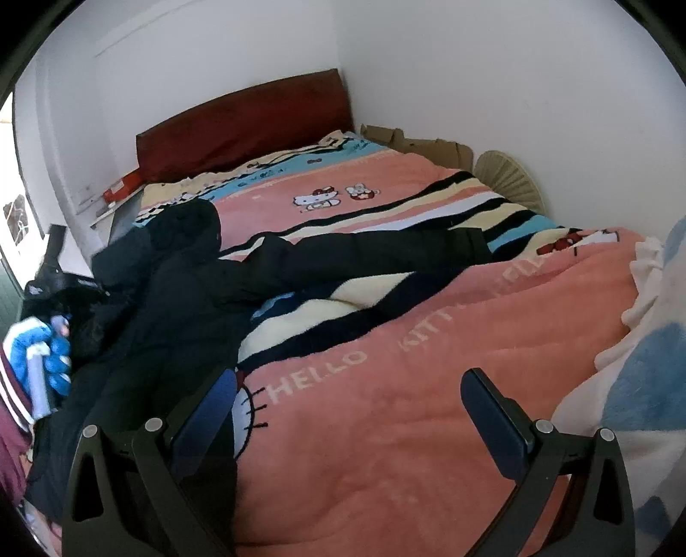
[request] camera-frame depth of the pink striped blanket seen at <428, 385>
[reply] Estimated at 22.0 centimeters.
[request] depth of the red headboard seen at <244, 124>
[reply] Estimated at 129.2 centimeters.
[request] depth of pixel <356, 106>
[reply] Estimated at 134.6 centimeters.
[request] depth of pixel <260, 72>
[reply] Estimated at 119.5 centimeters.
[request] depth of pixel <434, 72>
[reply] Estimated at 61.0 centimeters.
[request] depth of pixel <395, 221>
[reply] Estimated at 53.7 centimeters.
